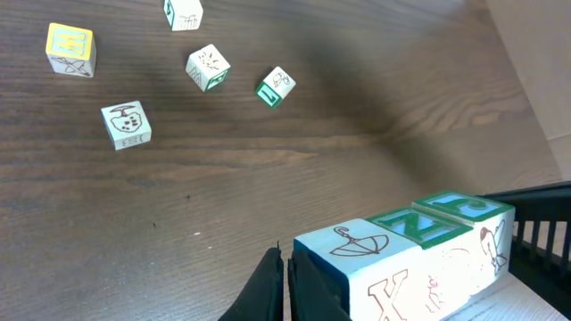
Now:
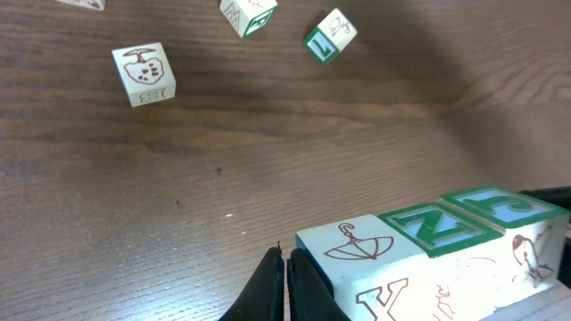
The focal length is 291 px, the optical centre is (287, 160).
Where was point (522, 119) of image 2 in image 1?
[445, 142]
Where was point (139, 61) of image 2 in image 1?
[122, 115]
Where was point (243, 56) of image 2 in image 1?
[205, 106]
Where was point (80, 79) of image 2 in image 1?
[74, 131]
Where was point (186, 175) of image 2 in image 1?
[161, 202]
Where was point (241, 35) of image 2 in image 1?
[203, 89]
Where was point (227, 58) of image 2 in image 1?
[192, 108]
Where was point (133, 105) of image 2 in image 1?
[117, 149]
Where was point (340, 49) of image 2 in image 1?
[282, 97]
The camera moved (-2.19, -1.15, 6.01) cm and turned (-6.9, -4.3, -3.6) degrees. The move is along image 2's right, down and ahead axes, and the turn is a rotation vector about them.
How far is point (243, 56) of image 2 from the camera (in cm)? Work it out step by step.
Same point in image 1: (205, 106)
Lens distortion: small
Corrected for the turn = (205, 106) rotated by (6.9, 4.3, 3.6) degrees = (231, 66)
Parallax in x = 231 − 243 = -12 px
Pixels from centre = 231 − 287 = -56 px
Depth = (focal length × move right − pixels from centre × move ahead) / parallax = (291 × (-2.19) − (-56) × 6.01) / (-12) = (-637.29 − (-336.56)) / (-12) = -300.73 / (-12) = 25.1 cm
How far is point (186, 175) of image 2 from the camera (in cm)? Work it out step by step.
Same point in image 1: (161, 202)
Lens distortion: small
Corrected for the turn = (161, 202) rotated by (6.9, 4.3, 3.6) degrees = (186, 159)
Parallax in y = 159 − 175 = -16 px
Pixels from centre = 159 − 160 = -1 px
Depth = (focal length × move down − pixels from centre × move ahead) / parallax = (291 × (-1.15) − (-1) × 6.01) / (-16) = (-334.65 − (-6.01)) / (-16) = -328.64 / (-16) = 20.5 cm
